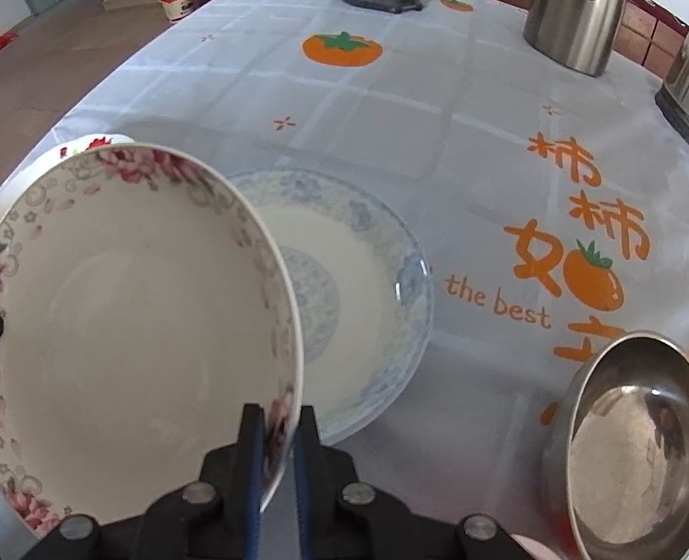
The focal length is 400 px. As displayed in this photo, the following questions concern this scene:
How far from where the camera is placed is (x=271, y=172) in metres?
0.246

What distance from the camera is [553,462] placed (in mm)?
147

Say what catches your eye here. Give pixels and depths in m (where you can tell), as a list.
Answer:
- steel bowl (638,458)
- blue-patterned plate (369,288): 0.231 m

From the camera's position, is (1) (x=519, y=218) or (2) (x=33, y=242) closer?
(2) (x=33, y=242)

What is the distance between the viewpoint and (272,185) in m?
0.250

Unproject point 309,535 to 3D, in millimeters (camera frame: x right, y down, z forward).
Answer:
(-5, 50, 66)

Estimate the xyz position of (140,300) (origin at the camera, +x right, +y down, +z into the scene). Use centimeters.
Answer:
(-8.4, 0.7, 14.9)

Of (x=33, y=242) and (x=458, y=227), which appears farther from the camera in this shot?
(x=458, y=227)

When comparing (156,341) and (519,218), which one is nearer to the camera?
(156,341)

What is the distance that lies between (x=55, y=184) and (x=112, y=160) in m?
0.034

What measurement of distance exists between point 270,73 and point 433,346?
0.317 metres

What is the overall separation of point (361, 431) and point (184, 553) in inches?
6.01

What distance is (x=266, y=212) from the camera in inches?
10.08

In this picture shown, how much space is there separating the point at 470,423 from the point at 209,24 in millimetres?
573

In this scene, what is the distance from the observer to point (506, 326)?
0.755 feet

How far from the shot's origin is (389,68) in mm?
376

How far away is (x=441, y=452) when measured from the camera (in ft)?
0.631

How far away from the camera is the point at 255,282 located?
0.136m
